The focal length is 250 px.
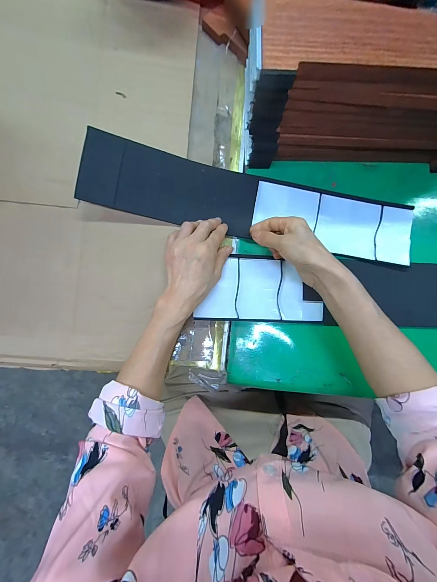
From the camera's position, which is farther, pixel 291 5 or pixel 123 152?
pixel 123 152

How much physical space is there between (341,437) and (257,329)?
25.5 centimetres

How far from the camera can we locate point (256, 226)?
0.363m

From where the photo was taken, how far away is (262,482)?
0.706 ft

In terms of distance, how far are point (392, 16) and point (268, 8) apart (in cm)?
11.6

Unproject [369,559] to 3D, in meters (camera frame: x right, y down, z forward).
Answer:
(0.095, 0.168, 0.159)

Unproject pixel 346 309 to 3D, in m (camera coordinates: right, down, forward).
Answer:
(0.145, 0.021, 0.287)

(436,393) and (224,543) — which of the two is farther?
(436,393)

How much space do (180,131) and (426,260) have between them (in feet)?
1.461

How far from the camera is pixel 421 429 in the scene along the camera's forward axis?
0.808 ft

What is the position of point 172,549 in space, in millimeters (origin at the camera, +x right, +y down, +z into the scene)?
(-34, 188, 184)

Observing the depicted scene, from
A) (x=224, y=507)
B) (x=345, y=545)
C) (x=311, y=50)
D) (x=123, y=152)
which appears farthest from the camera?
(x=123, y=152)

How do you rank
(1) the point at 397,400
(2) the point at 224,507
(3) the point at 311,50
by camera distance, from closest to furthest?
(2) the point at 224,507, (3) the point at 311,50, (1) the point at 397,400

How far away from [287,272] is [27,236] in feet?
1.211

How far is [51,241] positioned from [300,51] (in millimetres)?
362

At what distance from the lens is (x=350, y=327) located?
291mm

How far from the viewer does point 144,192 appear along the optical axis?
35.9 centimetres

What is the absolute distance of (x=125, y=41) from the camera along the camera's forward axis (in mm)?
384

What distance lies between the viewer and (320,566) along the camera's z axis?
143 millimetres

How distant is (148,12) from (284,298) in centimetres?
48.9

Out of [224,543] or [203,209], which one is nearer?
[224,543]

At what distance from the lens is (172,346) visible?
0.317 metres

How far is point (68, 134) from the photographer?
1.154ft
